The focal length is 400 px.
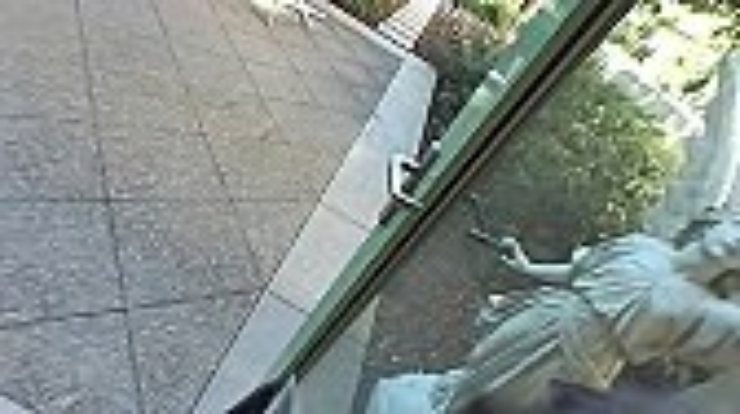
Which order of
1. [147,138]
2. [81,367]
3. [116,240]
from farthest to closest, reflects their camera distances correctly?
[147,138]
[116,240]
[81,367]

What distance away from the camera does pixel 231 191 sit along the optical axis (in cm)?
172.6

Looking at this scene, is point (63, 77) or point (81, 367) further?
point (63, 77)

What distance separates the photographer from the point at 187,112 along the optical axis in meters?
1.93

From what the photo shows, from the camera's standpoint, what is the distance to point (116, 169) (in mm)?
1553

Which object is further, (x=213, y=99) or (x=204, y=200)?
(x=213, y=99)

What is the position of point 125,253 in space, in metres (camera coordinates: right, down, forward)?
(-0.832, 0.159, 1.361)

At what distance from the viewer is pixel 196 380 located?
3.836 feet

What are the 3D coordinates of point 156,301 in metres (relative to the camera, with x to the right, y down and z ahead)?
(-0.693, 0.310, 1.298)

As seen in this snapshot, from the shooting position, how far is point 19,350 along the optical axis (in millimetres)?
1069

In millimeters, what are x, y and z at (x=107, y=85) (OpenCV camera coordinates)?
(-1197, -557, 1825)

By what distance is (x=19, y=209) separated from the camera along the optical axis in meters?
1.31

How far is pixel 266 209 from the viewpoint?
1.75m

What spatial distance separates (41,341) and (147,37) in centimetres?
169.2

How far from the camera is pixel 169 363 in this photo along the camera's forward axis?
3.894ft

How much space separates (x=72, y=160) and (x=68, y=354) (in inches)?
29.61

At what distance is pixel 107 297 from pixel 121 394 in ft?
1.01

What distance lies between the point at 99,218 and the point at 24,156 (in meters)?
0.36

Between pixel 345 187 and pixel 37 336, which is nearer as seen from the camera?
pixel 37 336

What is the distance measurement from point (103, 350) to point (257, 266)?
1.788 feet

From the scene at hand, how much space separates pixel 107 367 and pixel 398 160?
103.4 cm

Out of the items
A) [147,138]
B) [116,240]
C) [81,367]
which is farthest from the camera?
[147,138]

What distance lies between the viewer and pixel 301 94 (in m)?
2.49
